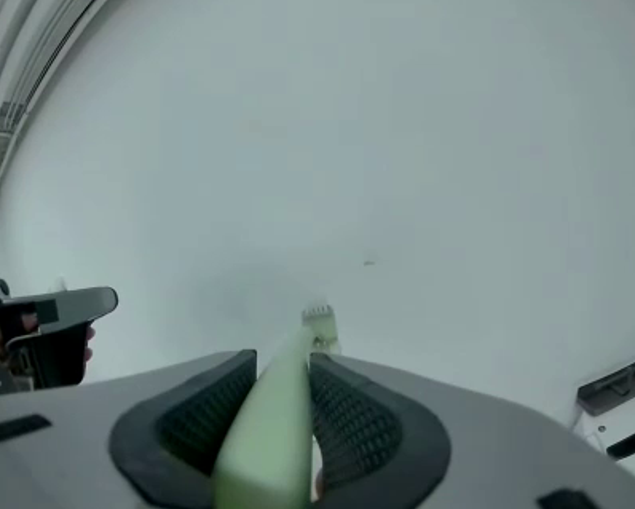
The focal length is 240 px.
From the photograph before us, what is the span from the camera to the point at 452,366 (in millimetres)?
541

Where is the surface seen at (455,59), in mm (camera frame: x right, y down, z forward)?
(331, -436, 426)

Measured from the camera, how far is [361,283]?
1.857ft

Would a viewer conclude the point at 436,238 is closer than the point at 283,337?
Yes

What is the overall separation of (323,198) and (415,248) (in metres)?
0.238

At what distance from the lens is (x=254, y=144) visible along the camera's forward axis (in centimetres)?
57.4

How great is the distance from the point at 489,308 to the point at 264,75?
801mm

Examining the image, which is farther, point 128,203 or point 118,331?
point 118,331

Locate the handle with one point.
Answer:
[265, 500]

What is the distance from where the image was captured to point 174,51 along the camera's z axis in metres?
0.584

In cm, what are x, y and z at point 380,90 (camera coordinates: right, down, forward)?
(15.3, -37.2, 48.2)

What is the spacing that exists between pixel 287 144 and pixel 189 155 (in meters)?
0.324

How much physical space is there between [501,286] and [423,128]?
1.279ft

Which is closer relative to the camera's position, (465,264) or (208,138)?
(465,264)

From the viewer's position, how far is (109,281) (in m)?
0.827

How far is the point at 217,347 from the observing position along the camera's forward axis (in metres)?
0.709

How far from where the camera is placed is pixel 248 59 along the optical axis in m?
0.536

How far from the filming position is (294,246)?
0.593 m
